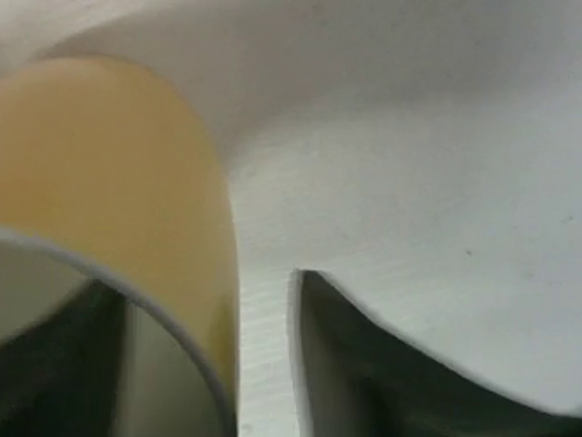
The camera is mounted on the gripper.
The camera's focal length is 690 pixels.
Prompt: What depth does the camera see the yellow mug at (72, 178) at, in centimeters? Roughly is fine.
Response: Around 10 cm.

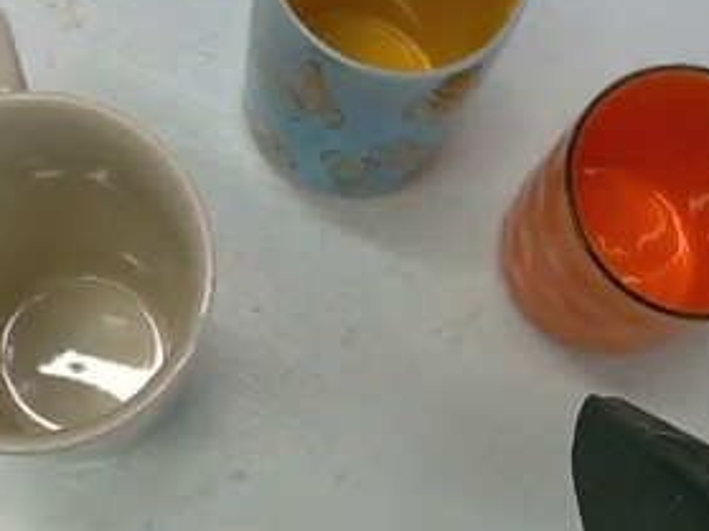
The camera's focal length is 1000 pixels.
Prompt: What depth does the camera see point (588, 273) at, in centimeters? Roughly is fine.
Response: Around 33 cm.

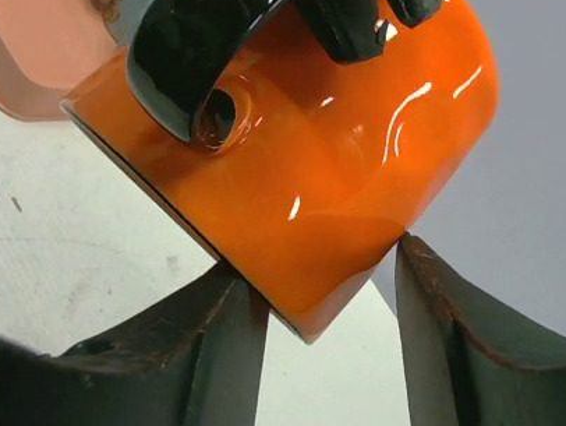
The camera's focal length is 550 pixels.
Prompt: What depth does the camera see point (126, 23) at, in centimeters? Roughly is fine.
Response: Around 53 cm.

